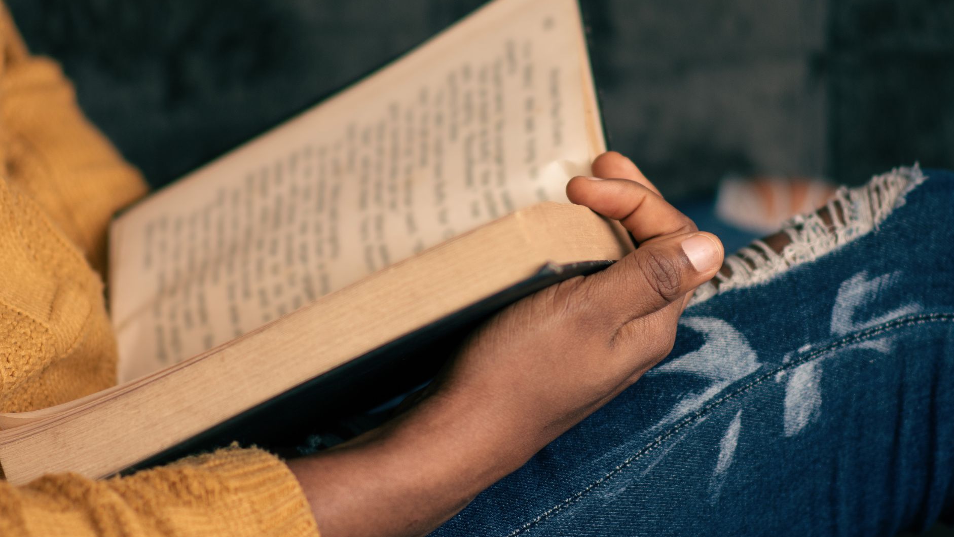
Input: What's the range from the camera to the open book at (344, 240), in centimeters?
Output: ~31.9 centimeters
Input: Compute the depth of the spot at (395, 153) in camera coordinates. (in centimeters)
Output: ~33.3 centimeters
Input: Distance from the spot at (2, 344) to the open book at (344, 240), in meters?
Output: ~0.107 meters
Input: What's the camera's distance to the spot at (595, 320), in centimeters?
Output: ~26.0 centimeters
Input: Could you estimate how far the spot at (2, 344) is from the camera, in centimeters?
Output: ~27.1 centimeters
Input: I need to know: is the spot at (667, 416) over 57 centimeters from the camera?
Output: no
